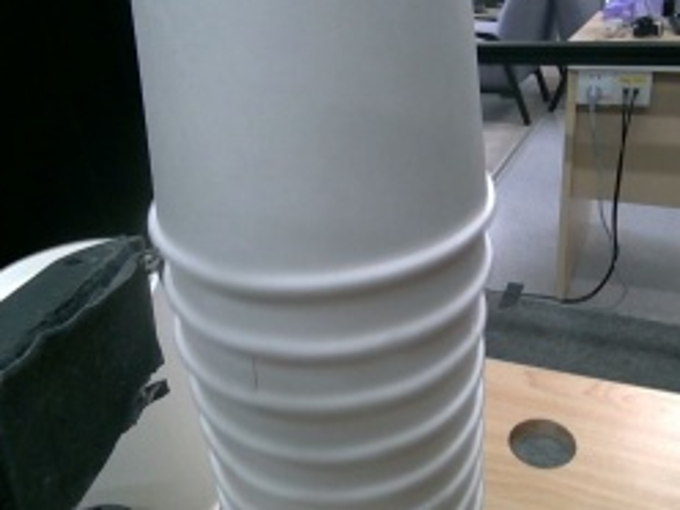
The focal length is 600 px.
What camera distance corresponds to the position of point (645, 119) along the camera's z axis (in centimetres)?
138.7

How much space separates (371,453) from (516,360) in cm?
146.0

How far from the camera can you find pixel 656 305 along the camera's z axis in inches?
65.07

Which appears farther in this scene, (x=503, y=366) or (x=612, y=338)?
(x=612, y=338)

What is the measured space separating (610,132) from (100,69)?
125.4 centimetres

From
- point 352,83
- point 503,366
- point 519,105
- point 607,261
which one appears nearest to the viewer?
point 352,83

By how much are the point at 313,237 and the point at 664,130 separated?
4.977ft

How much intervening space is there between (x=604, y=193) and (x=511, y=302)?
1.405 ft

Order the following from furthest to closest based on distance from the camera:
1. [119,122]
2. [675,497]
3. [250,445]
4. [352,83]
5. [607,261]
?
[607,261] → [119,122] → [675,497] → [250,445] → [352,83]

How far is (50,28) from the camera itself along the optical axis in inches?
51.71

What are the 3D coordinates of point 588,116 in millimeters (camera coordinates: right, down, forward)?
(626, -349, 1441)

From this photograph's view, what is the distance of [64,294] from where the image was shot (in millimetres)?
77

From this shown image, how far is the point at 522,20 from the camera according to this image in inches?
123.31

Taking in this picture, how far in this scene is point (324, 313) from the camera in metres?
0.129

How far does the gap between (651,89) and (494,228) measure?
88.3 centimetres

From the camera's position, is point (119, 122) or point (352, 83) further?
point (119, 122)

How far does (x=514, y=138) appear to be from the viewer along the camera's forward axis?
120.11 inches

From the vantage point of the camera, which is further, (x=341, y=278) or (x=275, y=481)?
(x=275, y=481)

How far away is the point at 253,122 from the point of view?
115mm

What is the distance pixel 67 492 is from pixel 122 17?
1513 mm

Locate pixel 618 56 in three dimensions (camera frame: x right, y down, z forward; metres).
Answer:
(0.507, -0.362, 1.029)

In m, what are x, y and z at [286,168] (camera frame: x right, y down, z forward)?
(-0.010, -0.017, 0.117)

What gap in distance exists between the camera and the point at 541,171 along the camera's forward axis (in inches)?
102.87
